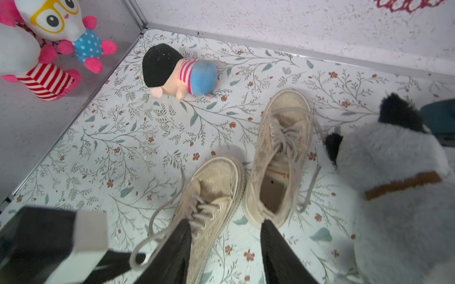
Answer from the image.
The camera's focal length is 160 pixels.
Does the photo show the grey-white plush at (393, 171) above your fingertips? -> yes
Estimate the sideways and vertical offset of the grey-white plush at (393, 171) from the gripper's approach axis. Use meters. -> right 0.214; down 0.038
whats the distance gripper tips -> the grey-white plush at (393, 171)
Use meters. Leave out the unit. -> 0.241
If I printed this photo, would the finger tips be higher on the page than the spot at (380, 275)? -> yes
